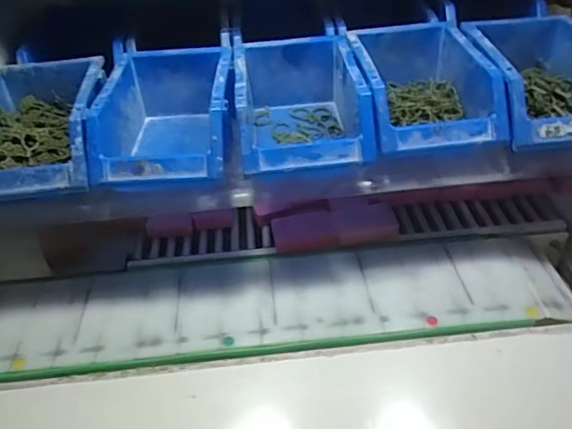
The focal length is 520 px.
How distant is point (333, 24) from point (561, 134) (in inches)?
11.54

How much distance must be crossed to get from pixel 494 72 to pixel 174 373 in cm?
41.3

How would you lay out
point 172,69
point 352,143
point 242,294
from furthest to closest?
point 172,69 > point 242,294 > point 352,143

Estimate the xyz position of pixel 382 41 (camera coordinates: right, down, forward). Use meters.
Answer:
(0.109, -0.195, 0.591)

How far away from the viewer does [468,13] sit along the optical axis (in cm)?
73.3

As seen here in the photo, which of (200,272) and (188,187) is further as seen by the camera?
(200,272)

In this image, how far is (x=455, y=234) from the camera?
592 millimetres

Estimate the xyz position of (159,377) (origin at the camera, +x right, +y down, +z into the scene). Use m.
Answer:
(-0.116, 0.149, 0.478)

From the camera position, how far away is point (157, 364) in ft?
1.568

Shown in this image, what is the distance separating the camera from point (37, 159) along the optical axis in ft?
1.673

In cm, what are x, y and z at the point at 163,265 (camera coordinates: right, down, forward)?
(-13.7, 5.7, 58.3)

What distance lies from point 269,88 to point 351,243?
20.0cm

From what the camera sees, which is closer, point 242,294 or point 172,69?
point 242,294

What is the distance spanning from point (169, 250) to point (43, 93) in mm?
220

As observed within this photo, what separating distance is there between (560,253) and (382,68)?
0.293 m

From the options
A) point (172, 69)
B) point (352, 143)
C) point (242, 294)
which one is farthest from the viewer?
point (172, 69)

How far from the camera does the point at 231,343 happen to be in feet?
1.585

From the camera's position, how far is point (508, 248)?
572mm

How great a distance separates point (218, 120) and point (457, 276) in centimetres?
28.7

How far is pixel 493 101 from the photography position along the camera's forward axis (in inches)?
19.59

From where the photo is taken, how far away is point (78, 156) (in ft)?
1.540

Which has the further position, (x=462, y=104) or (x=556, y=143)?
(x=462, y=104)

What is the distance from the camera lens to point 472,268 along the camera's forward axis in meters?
0.545
